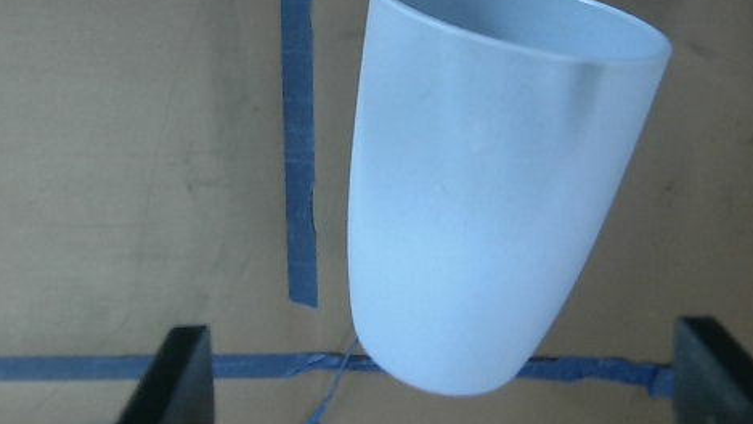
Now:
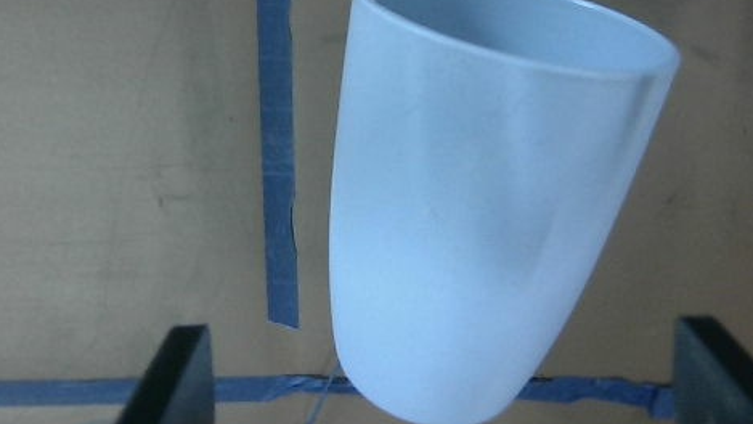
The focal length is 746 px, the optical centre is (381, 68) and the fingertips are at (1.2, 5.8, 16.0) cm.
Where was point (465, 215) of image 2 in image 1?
[474, 192]
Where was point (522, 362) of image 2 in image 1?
[527, 332]
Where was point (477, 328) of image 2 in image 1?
[485, 298]
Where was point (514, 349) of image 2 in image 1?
[519, 320]
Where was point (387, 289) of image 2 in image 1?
[402, 262]
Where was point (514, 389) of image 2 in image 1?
[522, 359]
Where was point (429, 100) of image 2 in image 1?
[441, 86]
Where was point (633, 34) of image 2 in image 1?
[630, 29]
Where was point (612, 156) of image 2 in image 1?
[609, 138]
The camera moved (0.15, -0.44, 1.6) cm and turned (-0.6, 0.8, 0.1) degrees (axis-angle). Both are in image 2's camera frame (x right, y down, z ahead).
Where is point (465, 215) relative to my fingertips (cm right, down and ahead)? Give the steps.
In image 1: (474, 192)
Lens distortion: small
With the camera's turn undone = (474, 192) rotated by (0.6, -0.8, -0.1) degrees = (464, 184)
Parallax in y = 184 - 215 = -31 px
Pixels from centre = 184 - 68 = 116 px
Depth = (focal length · move down - pixels from centre · move ahead) / parallax = (746 · (-0.44) - 116 · 1.6) / (-31) = (-328.24 - 185.6) / (-31) = -513.84 / (-31) = 16.6 cm
Right of the camera = (x - centre x) · depth / focal length = (465 - 381) · 16.6 / 746 = 1.9 cm
Down from the camera = (y - centre y) · depth / focal length = (215 - 68) · 16.6 / 746 = 3.3 cm
From the fingertips = (right, down, depth) - fingertips = (1.9, 3.3, 16.6) - (1.2, 5.8, 16.0) = (0.7, -2.5, 0.6) cm
If I closed now, would that point be between the fingertips? no
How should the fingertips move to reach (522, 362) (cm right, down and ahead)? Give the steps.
In image 1: (527, 332)
Lens distortion: small
With the camera's turn undone = (527, 332) rotated by (0.6, -0.8, -0.1) degrees = (516, 322)
Parallax in y = 322 - 362 = -40 px
Pixels from centre = 322 - 68 = 254 px
Depth = (focal length · move down - pixels from centre · move ahead) / parallax = (746 · (-0.44) - 254 · 1.6) / (-40) = (-328.24 - 406.4) / (-40) = -734.64 / (-40) = 18.4 cm
Right of the camera = (x - centre x) · depth / focal length = (522 - 381) · 18.4 / 746 = 3.5 cm
Down from the camera = (y - centre y) · depth / focal length = (362 - 68) · 18.4 / 746 = 7.3 cm
From the fingertips = (right, down, depth) - fingertips = (3.5, 7.3, 18.4) - (1.2, 5.8, 16.0) = (2.3, 1.5, 2.4) cm
If I closed now, would that point be between the fingertips? no
